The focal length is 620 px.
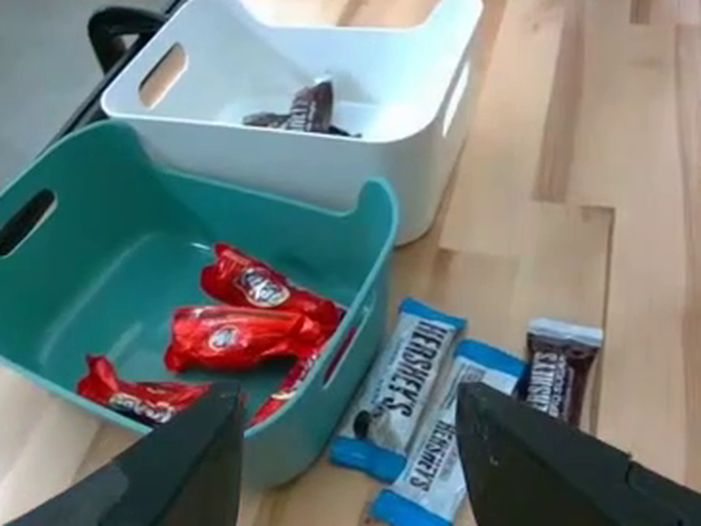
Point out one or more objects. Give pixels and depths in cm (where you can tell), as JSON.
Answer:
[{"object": "white basket", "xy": [435, 64]}, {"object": "dark bar", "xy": [563, 365], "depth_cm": 28.1}, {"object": "teal basket", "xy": [22, 283], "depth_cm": 32.1}]

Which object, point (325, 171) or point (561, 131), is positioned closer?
point (325, 171)

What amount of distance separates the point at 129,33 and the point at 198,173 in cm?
26.2

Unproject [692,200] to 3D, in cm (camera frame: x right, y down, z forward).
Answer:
(18.0, -3.2, 34.7)

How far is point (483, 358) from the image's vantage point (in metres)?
0.288

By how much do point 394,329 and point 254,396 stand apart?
0.075 meters

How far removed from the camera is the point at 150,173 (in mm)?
351

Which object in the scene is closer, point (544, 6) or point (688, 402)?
point (688, 402)

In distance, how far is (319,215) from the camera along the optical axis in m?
0.308

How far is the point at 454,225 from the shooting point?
1.179ft

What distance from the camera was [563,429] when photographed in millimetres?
87

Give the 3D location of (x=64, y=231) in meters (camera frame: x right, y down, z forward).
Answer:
(-0.161, -0.018, 0.338)

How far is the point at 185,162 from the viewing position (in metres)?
0.339

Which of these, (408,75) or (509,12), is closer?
(408,75)

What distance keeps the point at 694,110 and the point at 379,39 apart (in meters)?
0.193

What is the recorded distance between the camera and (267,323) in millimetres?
291

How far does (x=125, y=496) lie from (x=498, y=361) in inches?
9.55

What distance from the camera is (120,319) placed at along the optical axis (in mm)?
342
